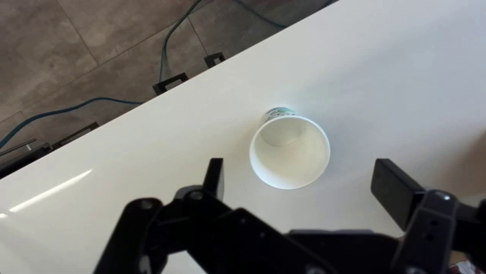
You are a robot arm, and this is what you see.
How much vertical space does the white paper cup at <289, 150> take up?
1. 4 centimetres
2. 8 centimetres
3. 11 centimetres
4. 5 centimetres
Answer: 3
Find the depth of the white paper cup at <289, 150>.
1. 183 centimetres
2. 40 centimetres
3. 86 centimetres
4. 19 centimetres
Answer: 2
